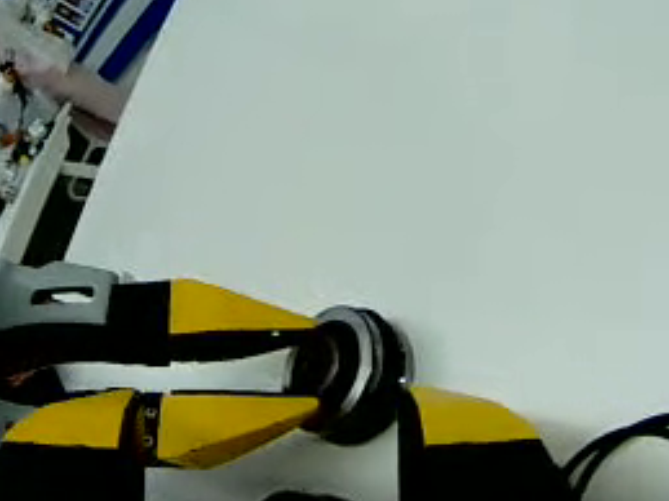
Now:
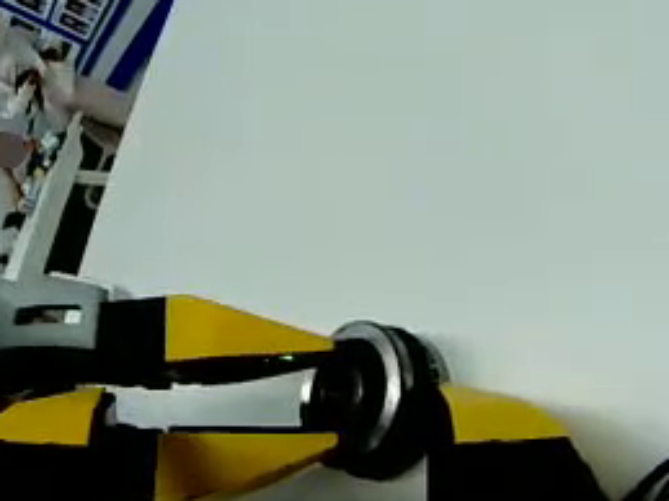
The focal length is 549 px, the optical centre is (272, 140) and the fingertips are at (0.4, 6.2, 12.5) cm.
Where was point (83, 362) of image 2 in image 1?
[94, 338]
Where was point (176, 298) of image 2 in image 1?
[180, 282]
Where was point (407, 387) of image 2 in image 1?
[378, 363]
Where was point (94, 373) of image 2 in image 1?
[103, 348]
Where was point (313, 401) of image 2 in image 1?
[295, 373]
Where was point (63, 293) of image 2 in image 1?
[77, 276]
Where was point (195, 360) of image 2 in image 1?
[194, 334]
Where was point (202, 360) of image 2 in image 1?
[201, 334]
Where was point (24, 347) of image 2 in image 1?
[40, 323]
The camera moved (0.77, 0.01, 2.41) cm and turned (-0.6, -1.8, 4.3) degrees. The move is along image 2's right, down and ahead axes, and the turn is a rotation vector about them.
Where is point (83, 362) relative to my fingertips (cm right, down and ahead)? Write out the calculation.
Match in image 1: (94, 338)
Lens distortion: too large to triangulate
Depth ≈ 14.7 cm
Right of the camera ≈ -5.6 cm
Down from the camera ≈ 6.6 cm
Offset = (right, down, depth) − fingertips = (-5.6, 6.6, 14.7) − (0.4, 6.2, 12.5) = (-6.0, 0.4, 2.2) cm
Between the fingers? no
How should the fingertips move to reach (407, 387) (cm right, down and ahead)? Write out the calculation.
Match in image 1: (378, 363)
Lens distortion: too large to triangulate
Depth ≈ 12.0 cm
Right of the camera ≈ 3.3 cm
Down from the camera ≈ 6.0 cm
Offset = (right, down, depth) − fingertips = (3.3, 6.0, 12.0) − (0.4, 6.2, 12.5) = (2.9, -0.2, -0.5) cm
Between the fingers? maybe
